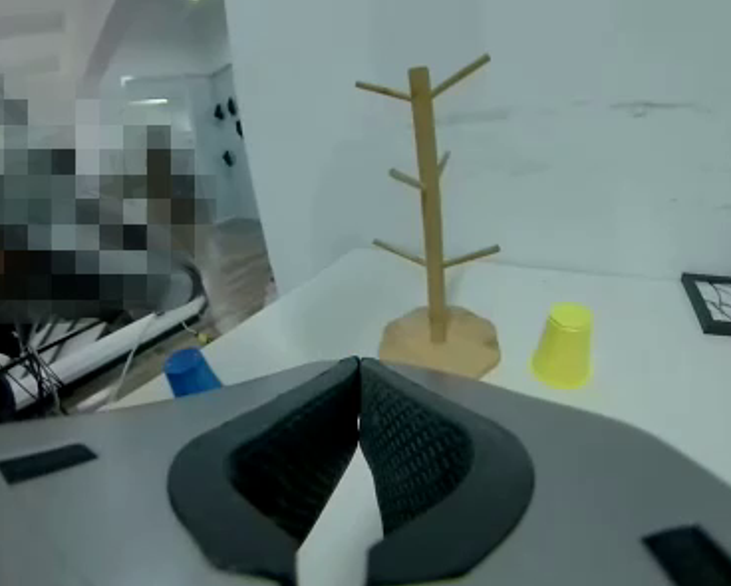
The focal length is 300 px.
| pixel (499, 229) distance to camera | 53.7 cm |
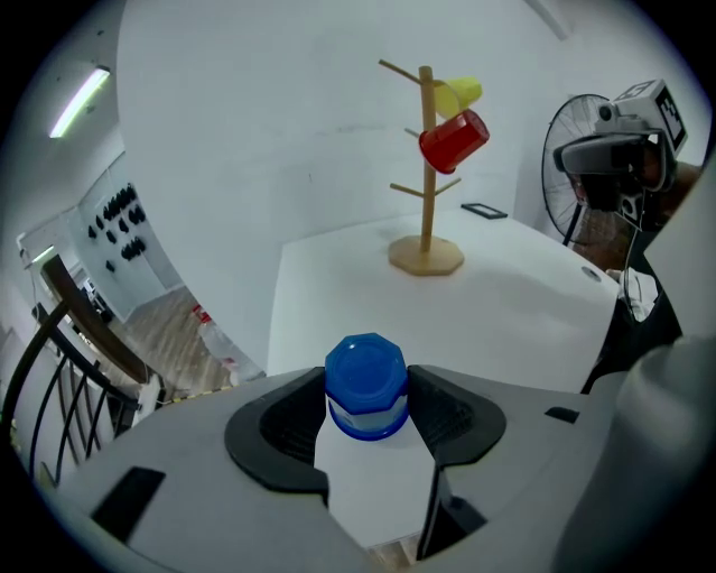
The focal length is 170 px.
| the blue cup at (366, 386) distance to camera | 8.2 cm |
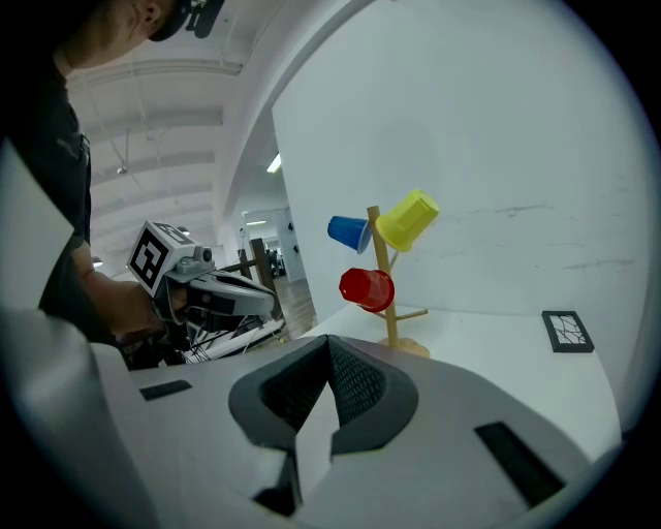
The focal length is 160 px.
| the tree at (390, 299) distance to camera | 24.5 cm |
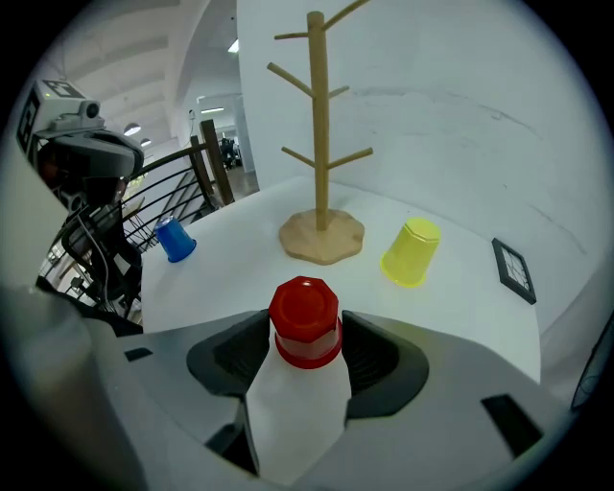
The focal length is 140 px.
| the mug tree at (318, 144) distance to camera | 17.4 cm |
